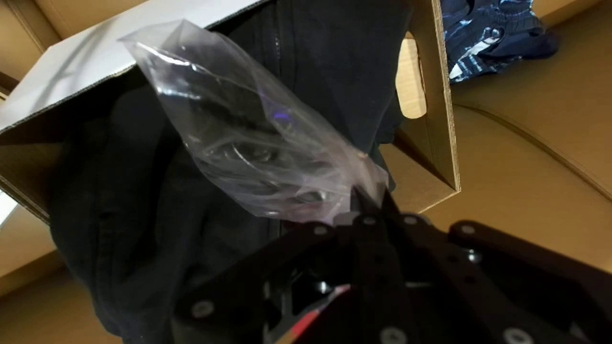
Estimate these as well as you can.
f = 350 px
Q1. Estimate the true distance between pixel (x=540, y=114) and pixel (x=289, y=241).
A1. Somewhere around 0.631 metres.

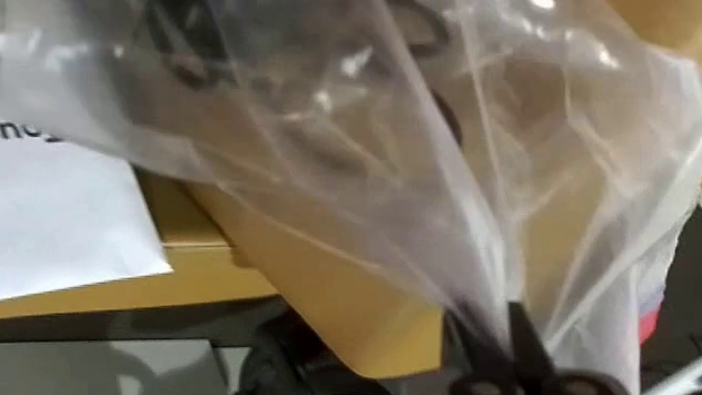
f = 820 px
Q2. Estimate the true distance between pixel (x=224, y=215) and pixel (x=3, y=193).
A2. Somewhere around 0.174 metres.

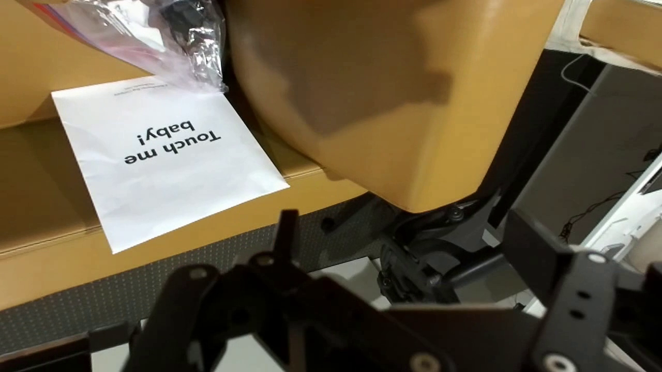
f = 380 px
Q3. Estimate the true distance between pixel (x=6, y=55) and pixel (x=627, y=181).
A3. Somewhere around 2.334 metres.

